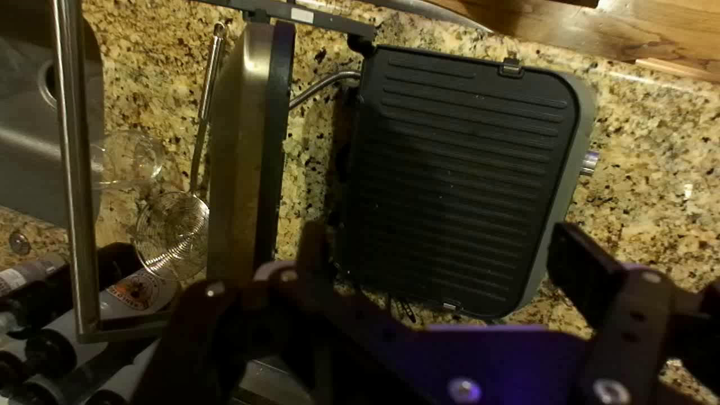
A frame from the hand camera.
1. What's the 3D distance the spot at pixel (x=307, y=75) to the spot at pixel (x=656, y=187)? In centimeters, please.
Around 46.1 cm
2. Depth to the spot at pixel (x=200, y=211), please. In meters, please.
Around 0.670 m
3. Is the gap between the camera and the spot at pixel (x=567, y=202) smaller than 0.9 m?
Yes
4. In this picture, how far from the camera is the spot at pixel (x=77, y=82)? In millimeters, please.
Around 313 mm
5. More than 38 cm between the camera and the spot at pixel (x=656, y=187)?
Yes
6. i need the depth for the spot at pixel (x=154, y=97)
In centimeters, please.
Around 63.7 cm
